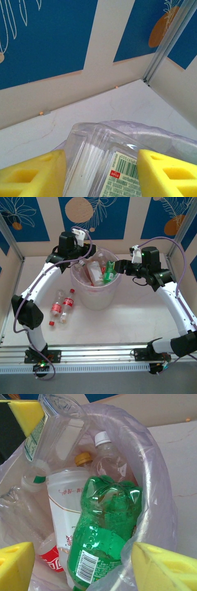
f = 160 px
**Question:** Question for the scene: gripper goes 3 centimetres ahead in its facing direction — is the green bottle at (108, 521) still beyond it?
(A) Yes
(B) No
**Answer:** A

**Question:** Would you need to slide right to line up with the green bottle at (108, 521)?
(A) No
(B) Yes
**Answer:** B

